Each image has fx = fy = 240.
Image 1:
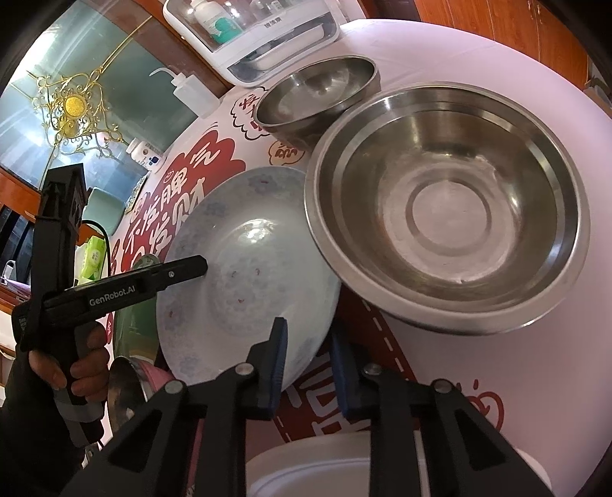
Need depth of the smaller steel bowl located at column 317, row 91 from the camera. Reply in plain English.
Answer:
I'd estimate 0.172 m.
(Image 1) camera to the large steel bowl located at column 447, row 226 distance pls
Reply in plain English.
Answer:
Looks like 0.123 m.
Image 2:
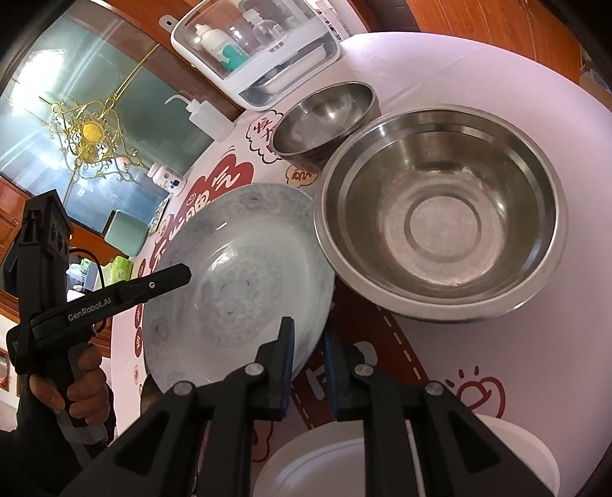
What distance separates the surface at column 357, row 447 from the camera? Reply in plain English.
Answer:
It's roughly 0.106 m from the lens.
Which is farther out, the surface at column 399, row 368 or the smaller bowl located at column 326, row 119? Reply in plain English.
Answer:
The smaller bowl located at column 326, row 119 is farther.
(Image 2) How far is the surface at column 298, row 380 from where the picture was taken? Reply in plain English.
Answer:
It's 0.162 m away.
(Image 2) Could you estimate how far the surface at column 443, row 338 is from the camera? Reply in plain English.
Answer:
Close to 0.119 m.
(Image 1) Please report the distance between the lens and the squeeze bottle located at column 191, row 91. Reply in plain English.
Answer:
Approximately 0.349 m.
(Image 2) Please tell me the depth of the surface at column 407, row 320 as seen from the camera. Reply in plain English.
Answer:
Estimated at 0.137 m.
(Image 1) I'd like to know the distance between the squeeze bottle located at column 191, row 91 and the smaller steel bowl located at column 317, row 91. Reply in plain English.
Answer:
Just about 0.371 m.
